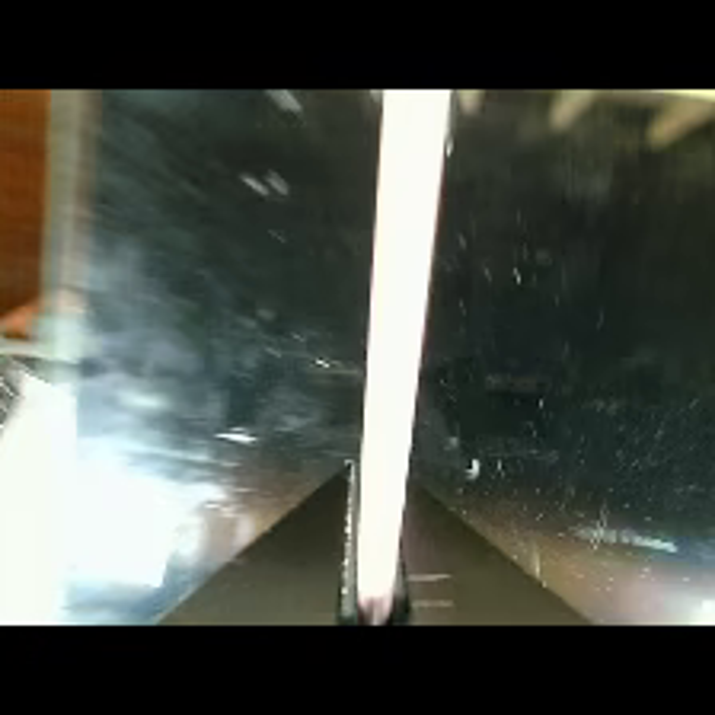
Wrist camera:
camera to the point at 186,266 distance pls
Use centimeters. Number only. 23.8
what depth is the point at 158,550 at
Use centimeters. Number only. 25.6
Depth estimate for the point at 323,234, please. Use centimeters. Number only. 23.4
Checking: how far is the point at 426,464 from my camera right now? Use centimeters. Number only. 24.4
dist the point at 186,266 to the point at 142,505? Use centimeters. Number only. 8.1
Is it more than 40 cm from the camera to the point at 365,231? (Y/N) N
